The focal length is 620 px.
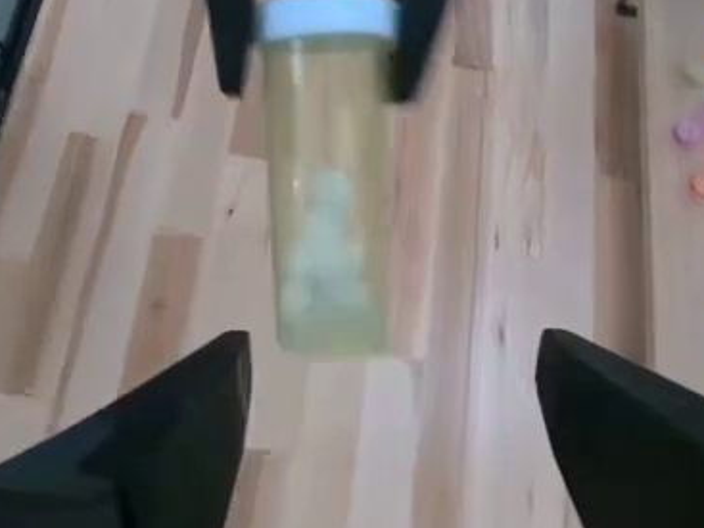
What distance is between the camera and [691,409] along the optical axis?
76mm

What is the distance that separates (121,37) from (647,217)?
46.0 cm

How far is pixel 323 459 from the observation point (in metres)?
0.450

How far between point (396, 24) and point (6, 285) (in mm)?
454

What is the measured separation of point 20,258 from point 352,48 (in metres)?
0.450

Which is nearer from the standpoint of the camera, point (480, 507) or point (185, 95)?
point (480, 507)

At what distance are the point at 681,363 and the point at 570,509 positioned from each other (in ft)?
0.430

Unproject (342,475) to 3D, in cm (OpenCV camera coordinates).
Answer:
(-0.7, 15.0, 44.9)

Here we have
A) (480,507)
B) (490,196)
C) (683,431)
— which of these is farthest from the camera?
(490,196)

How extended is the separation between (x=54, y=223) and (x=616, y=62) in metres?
0.507

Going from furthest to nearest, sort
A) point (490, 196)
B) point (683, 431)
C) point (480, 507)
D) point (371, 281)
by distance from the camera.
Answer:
point (490, 196) > point (480, 507) > point (371, 281) > point (683, 431)

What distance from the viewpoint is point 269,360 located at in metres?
0.467

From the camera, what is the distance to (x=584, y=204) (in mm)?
525

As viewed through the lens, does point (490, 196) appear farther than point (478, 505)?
Yes

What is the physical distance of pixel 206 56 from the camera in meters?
0.534

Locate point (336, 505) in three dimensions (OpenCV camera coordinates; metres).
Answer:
(-0.011, 0.170, 0.442)

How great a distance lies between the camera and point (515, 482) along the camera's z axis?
0.457 metres

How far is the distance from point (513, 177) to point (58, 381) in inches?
15.40

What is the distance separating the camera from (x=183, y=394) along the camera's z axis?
7.7 cm

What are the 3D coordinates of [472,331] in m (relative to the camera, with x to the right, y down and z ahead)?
(0.093, 0.052, 0.486)

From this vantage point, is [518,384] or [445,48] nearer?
[518,384]

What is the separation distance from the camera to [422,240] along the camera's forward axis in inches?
19.86

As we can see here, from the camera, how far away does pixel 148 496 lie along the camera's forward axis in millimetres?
63
